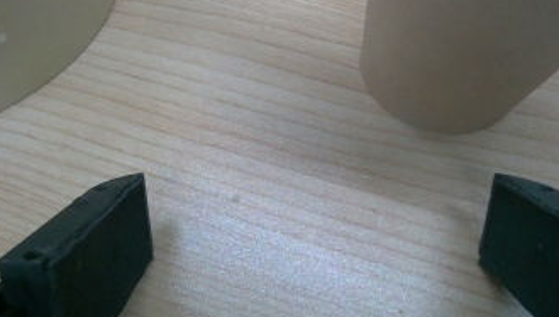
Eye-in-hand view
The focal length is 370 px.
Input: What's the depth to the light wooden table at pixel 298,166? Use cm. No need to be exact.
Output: 11 cm
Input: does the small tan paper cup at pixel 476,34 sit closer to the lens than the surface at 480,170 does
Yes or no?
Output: Yes
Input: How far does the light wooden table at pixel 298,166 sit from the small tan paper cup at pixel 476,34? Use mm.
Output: 58 mm
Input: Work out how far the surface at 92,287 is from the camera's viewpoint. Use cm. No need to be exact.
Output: 6 cm
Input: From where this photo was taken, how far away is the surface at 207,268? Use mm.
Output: 99 mm
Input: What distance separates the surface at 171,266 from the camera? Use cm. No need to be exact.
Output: 10 cm
